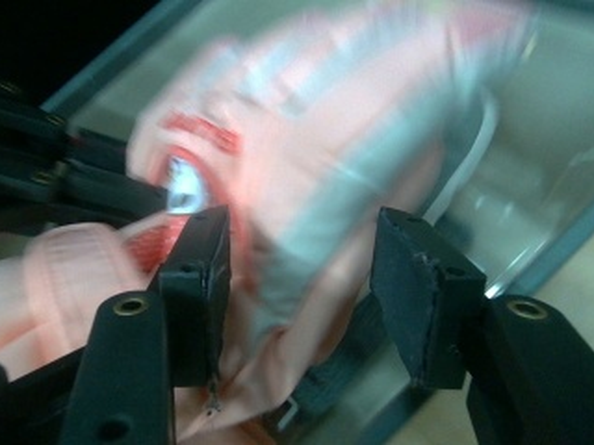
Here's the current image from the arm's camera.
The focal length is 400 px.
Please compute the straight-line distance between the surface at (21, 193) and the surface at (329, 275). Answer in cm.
approx. 9.3 centimetres
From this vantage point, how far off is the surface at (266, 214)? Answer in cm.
approx. 10.7 centimetres
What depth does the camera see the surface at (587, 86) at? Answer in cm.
approx. 14.7 centimetres
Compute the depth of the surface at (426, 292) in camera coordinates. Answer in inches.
approx. 3.1 inches
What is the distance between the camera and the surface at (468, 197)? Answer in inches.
approx. 7.9 inches
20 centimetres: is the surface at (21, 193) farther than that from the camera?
no
